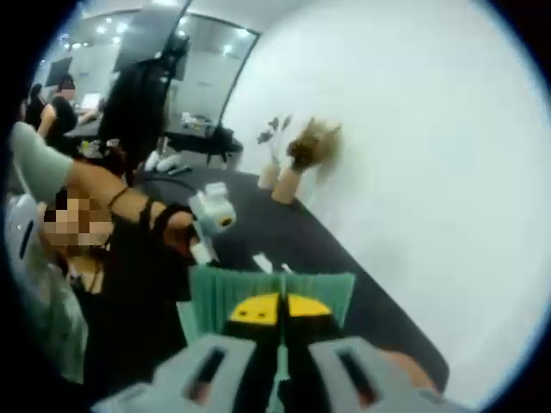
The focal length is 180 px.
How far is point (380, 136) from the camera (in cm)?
51.8
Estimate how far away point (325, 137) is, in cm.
62.4
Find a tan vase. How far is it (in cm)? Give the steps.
Pixel: (284, 193)
Edges: (280, 203), (292, 169)
Apparent size = sqrt((292 - 280)^2 + (203 - 169)^2) = 36 px
Physical size ≈ 13.8 cm
Distance from the camera = focal length * physical size / apparent size = 180 * 13.8 / 36 = 69.0 cm
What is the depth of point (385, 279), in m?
0.473
